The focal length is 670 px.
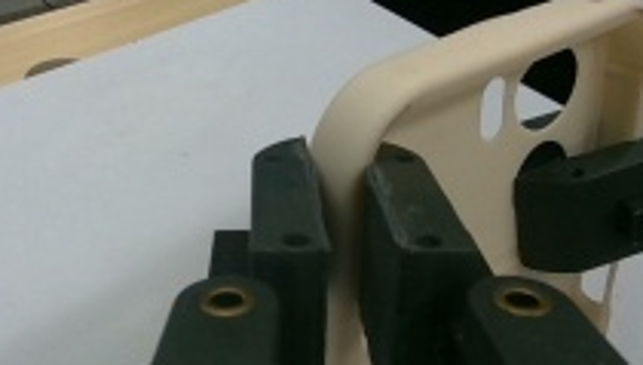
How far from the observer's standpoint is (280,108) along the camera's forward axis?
0.424 metres

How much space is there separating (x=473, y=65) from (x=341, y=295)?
0.040 m

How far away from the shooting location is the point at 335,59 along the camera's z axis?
1.567 feet

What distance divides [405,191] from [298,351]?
25 mm

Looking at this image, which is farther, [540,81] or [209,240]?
[540,81]

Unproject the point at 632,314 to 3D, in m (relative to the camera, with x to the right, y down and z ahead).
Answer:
(0.154, 0.065, 0.344)

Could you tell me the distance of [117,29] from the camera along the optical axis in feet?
1.643

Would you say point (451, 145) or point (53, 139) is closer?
point (451, 145)

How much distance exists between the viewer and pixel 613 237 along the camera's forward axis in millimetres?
142

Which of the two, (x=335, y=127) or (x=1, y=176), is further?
(x=1, y=176)

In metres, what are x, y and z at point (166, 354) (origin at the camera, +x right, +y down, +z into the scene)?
(-0.015, 0.016, 0.062)

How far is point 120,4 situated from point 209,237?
0.923 feet

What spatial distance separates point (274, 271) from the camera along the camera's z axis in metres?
0.079

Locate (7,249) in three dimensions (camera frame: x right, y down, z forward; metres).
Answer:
(-0.148, 0.032, 0.304)

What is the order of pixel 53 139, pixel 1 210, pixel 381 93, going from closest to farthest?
pixel 381 93
pixel 1 210
pixel 53 139

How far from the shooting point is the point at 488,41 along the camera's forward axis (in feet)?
0.354

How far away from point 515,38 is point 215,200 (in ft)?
0.862

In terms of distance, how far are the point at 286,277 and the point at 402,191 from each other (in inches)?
0.79

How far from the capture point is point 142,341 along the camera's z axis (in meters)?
0.284

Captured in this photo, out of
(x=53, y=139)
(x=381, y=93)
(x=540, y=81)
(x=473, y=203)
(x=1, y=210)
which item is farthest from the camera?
(x=540, y=81)

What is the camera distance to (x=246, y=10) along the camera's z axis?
51.1 cm

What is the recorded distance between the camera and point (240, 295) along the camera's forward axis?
0.239 ft

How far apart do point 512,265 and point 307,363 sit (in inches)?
3.02
